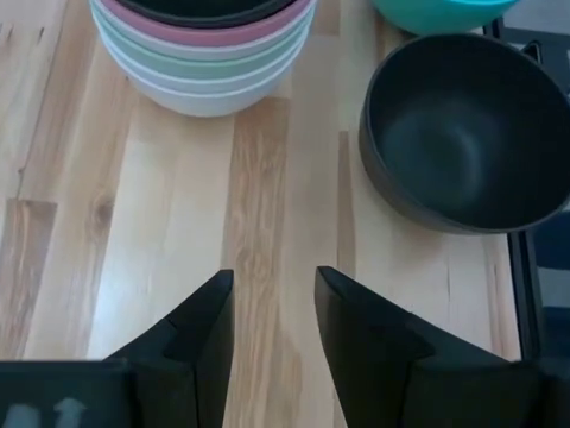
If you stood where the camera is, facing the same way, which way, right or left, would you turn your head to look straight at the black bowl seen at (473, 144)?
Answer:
right
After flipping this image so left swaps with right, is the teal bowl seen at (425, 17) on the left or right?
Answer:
left
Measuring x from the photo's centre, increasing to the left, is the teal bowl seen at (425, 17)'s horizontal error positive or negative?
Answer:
negative
